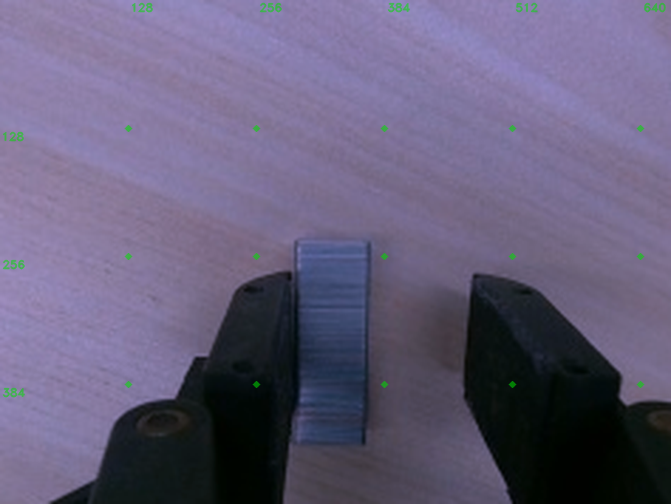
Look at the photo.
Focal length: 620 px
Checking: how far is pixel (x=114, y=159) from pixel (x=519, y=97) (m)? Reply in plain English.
Roughly 0.073 m in a straight line.

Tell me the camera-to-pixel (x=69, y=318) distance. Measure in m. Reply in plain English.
I'd say 0.109 m.

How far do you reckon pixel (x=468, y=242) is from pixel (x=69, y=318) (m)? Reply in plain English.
Close to 0.073 m.

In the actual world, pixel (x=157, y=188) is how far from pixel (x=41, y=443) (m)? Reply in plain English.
About 0.051 m apart.

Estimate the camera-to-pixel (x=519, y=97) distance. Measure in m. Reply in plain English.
Pixel (x=519, y=97) sits about 0.112 m away.

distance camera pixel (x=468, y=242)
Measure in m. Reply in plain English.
I'd estimate 0.112 m.

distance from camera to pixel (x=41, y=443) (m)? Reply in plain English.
The camera is 0.110 m from pixel (x=41, y=443).

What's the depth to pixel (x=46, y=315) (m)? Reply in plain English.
0.109 m from the camera.

